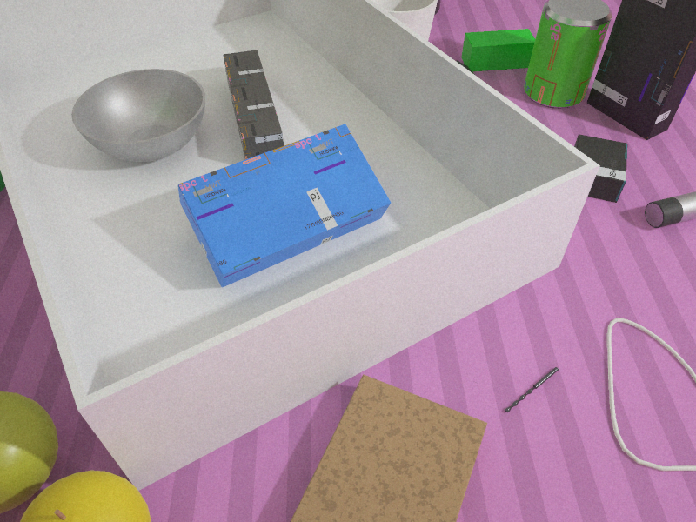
| measured depth of the can near [566, 51] | 65.6 cm |
| farther from camera (the box near [252, 103] vs the block near [498, 50]) | The block |
| range to the surface at [530, 406] | 45.3 cm |
| straight-line distance the box near [252, 103] to the block near [498, 50] | 32.8 cm |
| depth to the surface at [70, 102] | 72.3 cm |
| depth margin the surface at [130, 297] over the surface at [525, 493] | 11.3 cm |
| the surface at [590, 513] depth (from camera) | 40.0 cm |
| measured depth of the surface at [211, 360] | 35.7 cm |
